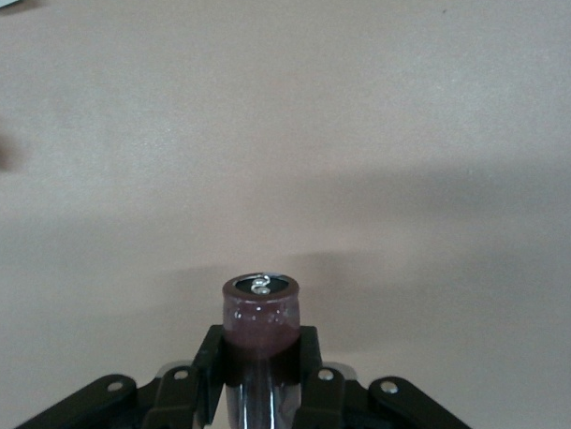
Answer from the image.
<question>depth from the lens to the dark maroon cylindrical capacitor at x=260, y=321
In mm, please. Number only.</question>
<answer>136</answer>
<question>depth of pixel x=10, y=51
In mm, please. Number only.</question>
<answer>202</answer>
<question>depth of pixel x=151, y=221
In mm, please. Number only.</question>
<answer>215</answer>
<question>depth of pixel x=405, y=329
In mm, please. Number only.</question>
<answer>225</answer>
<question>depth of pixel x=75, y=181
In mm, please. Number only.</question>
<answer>211</answer>
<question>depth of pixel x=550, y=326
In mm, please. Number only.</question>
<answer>225</answer>
